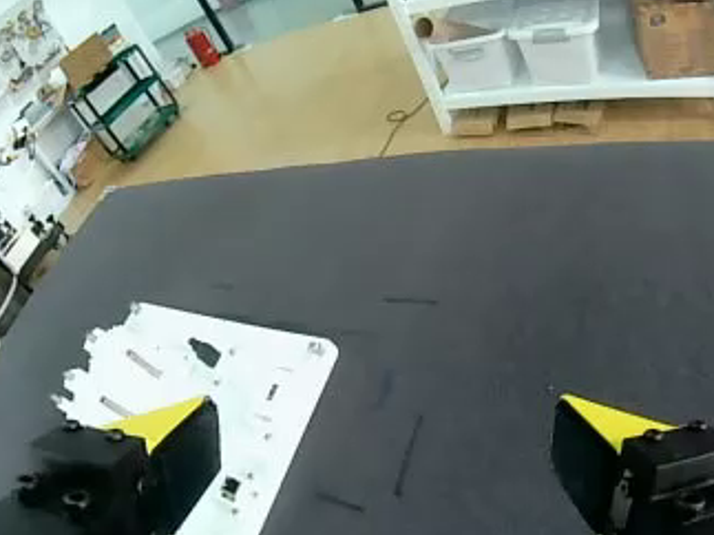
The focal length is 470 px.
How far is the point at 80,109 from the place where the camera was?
116.49 inches

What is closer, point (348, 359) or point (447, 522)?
point (447, 522)

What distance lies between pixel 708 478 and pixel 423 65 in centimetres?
158.7

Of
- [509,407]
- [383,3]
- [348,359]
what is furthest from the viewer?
[383,3]

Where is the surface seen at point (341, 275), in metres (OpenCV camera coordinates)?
(-0.014, 0.007, 0.418)

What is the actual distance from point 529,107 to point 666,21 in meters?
0.578

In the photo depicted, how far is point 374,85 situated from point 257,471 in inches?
80.83

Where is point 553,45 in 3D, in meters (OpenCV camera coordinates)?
(0.577, -0.665, 1.196)

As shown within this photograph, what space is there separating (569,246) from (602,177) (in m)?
0.079

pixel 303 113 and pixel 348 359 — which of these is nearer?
pixel 348 359

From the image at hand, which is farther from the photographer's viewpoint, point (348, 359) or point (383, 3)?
point (383, 3)

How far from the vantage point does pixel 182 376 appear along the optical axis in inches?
15.97

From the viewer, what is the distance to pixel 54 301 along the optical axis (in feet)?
2.245

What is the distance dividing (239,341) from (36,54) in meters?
3.998

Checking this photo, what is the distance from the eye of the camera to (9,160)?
9.493 feet

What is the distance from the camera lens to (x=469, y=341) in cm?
31.9

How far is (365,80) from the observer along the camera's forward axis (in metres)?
2.168

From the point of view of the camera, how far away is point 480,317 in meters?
0.327

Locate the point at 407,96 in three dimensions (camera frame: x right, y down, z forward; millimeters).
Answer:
(209, -732, 1903)

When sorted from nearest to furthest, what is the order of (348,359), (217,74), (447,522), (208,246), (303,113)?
(447,522)
(348,359)
(208,246)
(303,113)
(217,74)

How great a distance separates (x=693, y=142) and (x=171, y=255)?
0.603m

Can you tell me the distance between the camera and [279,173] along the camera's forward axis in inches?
22.92

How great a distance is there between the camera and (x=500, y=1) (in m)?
1.285
